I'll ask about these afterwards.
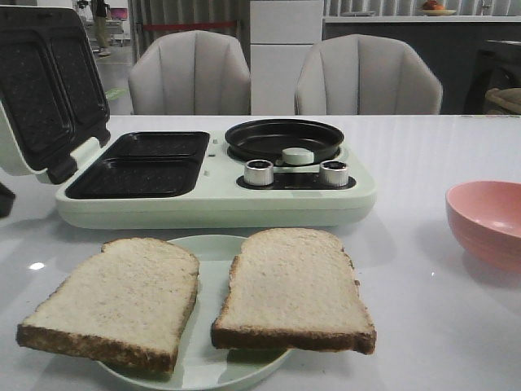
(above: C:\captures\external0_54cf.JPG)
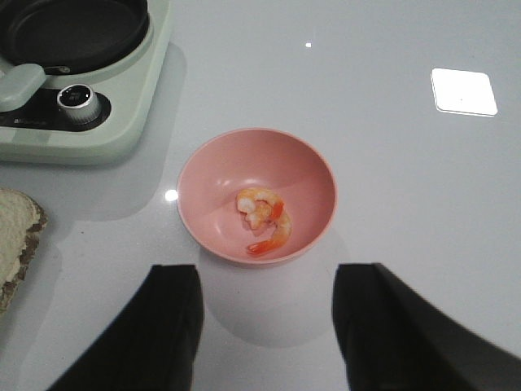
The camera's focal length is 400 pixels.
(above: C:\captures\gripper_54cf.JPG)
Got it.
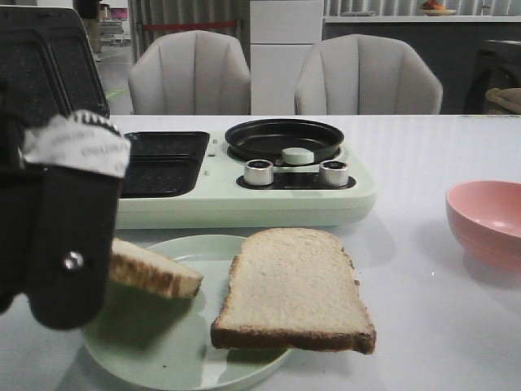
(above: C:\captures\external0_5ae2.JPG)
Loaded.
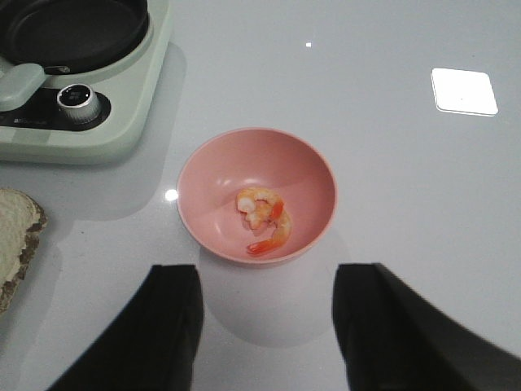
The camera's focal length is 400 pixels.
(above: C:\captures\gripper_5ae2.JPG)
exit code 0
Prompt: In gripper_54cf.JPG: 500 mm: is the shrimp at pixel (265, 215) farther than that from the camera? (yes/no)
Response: No

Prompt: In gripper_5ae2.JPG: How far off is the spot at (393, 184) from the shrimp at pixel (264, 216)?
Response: It comes to 144 mm.

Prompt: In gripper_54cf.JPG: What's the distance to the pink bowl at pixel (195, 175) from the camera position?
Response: Close to 355 mm.

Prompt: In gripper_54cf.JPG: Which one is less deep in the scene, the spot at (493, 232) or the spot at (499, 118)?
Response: That would be the spot at (493, 232).

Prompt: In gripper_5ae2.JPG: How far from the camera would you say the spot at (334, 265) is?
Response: It's 361 mm away.

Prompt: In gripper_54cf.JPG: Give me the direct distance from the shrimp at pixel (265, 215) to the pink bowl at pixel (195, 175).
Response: 73 mm

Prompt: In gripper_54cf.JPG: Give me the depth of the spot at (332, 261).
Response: The spot at (332, 261) sits about 364 mm away.

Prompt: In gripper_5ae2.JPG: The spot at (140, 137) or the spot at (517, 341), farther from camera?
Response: I'd go with the spot at (140, 137).

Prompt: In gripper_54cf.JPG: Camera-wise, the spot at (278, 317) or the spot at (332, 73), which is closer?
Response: the spot at (278, 317)

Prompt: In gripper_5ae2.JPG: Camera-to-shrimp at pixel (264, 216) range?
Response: Roughly 366 mm from the viewpoint.

